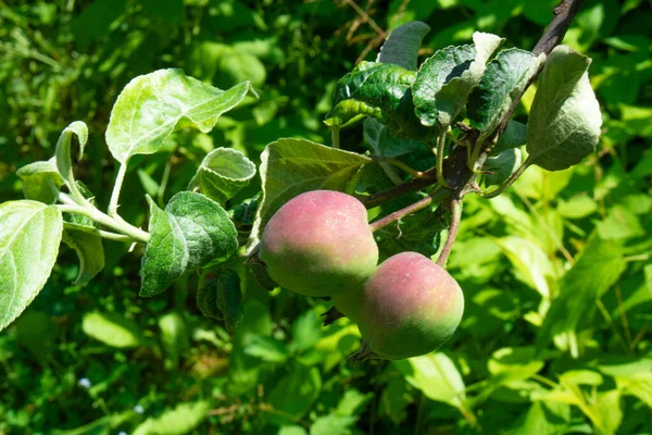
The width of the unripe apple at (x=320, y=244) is 1.6 inches.
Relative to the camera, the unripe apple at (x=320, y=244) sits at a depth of 15.4 inches.
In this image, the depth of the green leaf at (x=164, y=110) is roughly 19.7 inches.
